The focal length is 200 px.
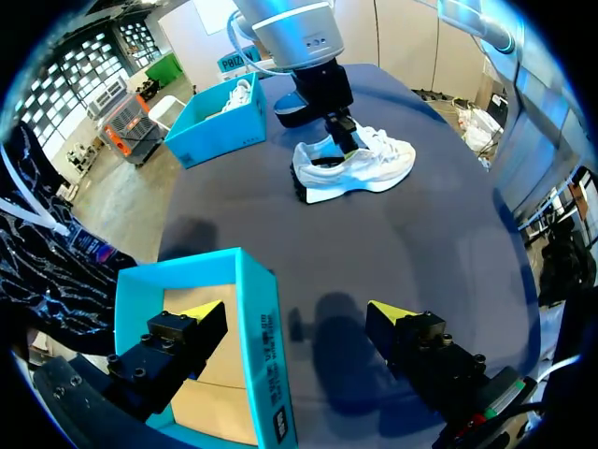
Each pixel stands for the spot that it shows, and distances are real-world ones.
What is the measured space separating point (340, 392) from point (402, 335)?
285 millimetres

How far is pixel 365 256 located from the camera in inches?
13.49

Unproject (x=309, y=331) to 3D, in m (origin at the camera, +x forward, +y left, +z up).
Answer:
(0.302, -0.021, -0.173)

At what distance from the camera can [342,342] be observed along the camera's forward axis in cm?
28.2

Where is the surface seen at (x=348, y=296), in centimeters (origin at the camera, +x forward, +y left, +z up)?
(31.8, -8.7, -11.4)

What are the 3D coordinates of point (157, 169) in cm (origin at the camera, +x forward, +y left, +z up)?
(213.8, 192.6, 81.8)

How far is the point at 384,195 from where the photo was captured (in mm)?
392

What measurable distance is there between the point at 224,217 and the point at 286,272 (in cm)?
20.7

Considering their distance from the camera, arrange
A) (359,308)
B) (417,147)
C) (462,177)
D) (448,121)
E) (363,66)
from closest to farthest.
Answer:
(359,308) < (462,177) < (417,147) < (363,66) < (448,121)

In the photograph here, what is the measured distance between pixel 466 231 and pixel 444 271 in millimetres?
118

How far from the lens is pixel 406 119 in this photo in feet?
1.645

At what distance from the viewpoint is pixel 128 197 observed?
207.4 cm

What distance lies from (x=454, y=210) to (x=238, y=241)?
1.601ft

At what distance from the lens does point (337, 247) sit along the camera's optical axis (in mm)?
362

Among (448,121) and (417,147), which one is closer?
(417,147)

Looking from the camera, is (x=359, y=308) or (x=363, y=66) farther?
(x=363, y=66)

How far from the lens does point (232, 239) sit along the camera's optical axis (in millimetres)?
415

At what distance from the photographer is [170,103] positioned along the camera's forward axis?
5.007ft

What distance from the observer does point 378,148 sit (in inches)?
13.09

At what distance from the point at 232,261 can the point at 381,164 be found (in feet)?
1.076

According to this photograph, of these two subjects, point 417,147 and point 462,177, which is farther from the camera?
point 417,147

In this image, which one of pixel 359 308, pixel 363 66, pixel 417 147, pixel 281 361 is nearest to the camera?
pixel 281 361

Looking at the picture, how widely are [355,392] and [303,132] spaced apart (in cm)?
64.3
